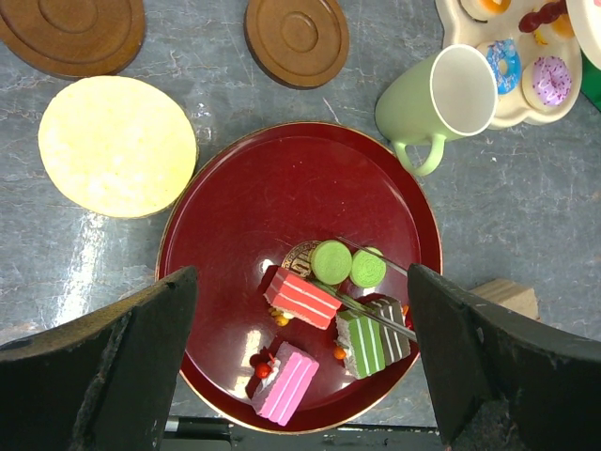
Where does the red tray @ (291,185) sit laterally compared with the fingertips? Report lengths in cm.
1.2 cm to the left
how much do we shift the wrist sideways to center the fingers on the green mug
Report lengths in cm.
14.8 cm to the right
What lateral correction lines the TCP up with the yellow disc? Report lengths in cm.
13.7 cm to the left
